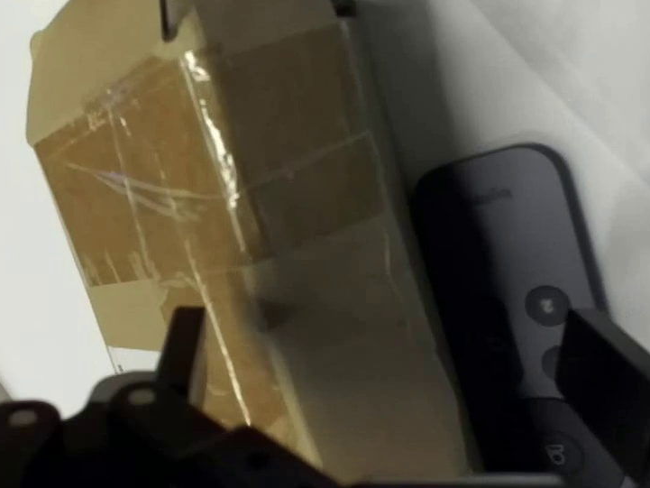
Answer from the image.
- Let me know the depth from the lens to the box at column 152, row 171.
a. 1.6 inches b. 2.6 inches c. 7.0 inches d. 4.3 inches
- c
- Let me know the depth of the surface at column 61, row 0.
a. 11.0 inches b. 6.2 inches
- a
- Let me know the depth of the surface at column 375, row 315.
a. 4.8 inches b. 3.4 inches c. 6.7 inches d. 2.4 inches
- c
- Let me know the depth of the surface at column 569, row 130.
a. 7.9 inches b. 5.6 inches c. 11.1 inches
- a
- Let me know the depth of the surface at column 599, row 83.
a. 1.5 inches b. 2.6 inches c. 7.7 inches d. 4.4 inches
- c
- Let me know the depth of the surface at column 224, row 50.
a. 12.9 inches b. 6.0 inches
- b
